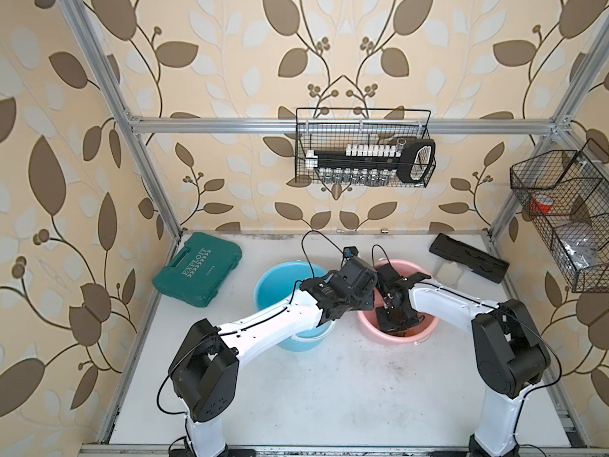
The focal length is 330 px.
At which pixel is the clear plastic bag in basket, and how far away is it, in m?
(582, 251), 0.736 m
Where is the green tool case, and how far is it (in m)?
(196, 272), 1.044 m
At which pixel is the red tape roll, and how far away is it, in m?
(544, 205), 0.822 m
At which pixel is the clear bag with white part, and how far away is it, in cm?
(449, 273), 107.4 cm
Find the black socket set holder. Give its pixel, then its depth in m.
(409, 161), 0.846 m
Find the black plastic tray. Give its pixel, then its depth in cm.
(493, 268), 109.3 cm
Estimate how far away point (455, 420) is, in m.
0.821
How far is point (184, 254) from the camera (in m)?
1.125
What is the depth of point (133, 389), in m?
0.883
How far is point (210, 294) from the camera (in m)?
1.019
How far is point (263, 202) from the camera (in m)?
1.158
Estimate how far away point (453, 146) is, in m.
0.994
